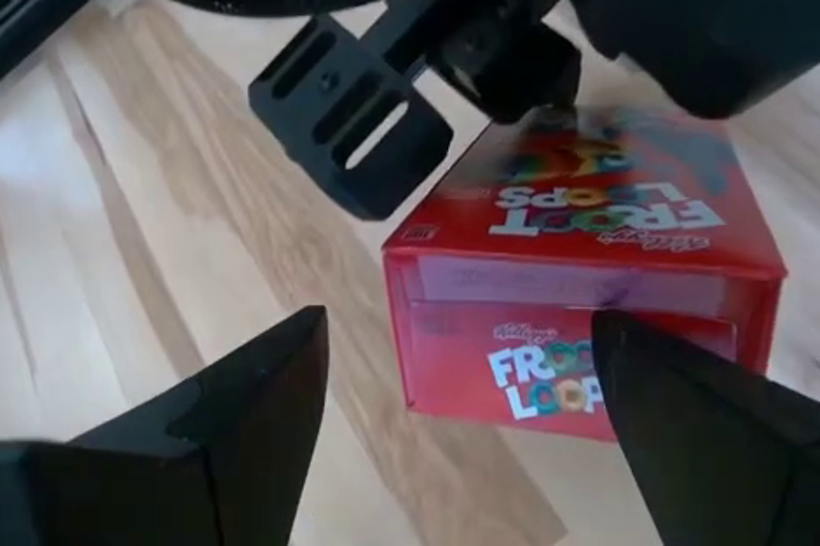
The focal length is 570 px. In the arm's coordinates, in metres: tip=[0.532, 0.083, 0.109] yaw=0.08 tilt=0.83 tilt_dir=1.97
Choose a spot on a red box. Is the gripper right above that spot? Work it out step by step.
Red box: at (506, 273)
Spot straight below the gripper: (473, 338)
Gap right in the picture ≈ 0.009 m
Gap up in the picture ≈ 0.010 m
Picture right, in the arm's axes = (cos(yaw), sin(yaw)) = (cos(0.08), sin(0.08)) = (0.997, 0.080)
Picture up, in the arm's axes = (-sin(yaw), cos(yaw)) = (-0.080, 0.997)
Move = gap right × picture right + gap up × picture up = 0.009 × (0.997, 0.080) + 0.010 × (-0.080, 0.997) = (0.008, 0.011) m
New position = tip + move = (0.532, 0.083) + (0.008, 0.011) = (0.540, 0.094) m
Length of the move = √(0.008² + 0.011²) = 0.014 m
Lined up (within 0.02 m)? 0.014 < 0.02, so yes
